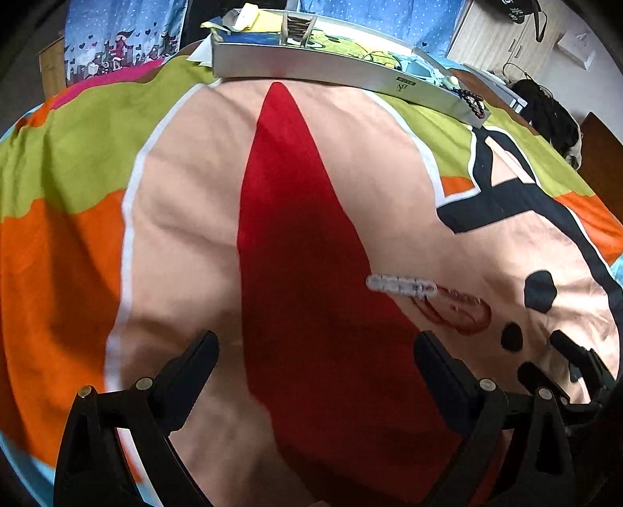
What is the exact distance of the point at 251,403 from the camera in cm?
9.6

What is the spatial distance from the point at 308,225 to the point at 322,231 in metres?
0.01

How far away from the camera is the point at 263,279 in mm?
146

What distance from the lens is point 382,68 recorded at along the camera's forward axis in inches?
6.73

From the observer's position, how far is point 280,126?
0.17m

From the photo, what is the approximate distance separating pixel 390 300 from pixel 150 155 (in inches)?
7.83

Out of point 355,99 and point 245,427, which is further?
point 355,99

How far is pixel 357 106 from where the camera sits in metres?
0.20

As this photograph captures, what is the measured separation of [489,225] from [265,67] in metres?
0.28

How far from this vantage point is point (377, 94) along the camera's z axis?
0.669 ft

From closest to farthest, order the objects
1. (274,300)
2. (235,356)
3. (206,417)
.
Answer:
(206,417)
(235,356)
(274,300)

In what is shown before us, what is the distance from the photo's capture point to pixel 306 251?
0.17m

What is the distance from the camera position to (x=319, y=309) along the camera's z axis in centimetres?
15.1

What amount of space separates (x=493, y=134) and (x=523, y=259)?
0.22 metres

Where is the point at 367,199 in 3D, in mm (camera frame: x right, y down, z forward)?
(48, -46, 199)

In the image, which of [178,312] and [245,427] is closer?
[245,427]

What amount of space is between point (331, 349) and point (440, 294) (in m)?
0.11

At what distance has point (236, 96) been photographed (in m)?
0.17

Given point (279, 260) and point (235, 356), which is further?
point (279, 260)

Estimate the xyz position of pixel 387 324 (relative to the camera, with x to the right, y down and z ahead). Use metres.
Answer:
(0.051, 0.047, 0.152)

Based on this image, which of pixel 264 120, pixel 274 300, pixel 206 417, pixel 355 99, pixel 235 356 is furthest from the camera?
pixel 355 99

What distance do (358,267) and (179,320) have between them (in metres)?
0.13

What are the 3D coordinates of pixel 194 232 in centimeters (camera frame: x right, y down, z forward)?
(-7.2, -1.4, 13.7)
